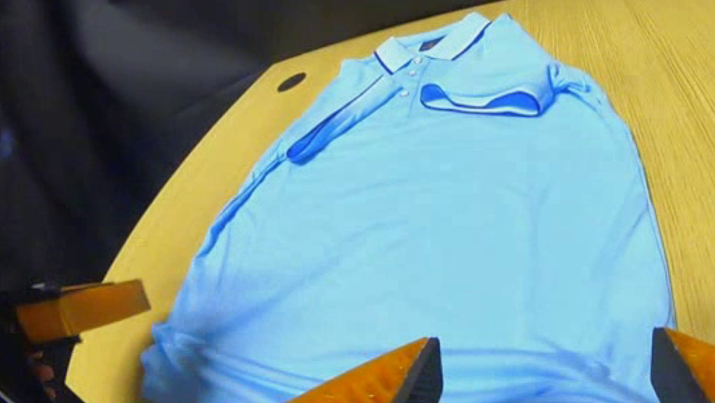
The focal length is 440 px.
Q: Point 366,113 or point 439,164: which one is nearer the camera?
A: Point 439,164 is the nearer one.
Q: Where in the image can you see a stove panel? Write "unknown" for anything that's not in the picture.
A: unknown
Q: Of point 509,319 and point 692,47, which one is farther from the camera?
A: Point 692,47, it's more distant.
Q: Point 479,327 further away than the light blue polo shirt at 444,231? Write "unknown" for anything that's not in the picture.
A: nope
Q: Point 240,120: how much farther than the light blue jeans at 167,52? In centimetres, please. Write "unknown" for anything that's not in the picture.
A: unknown
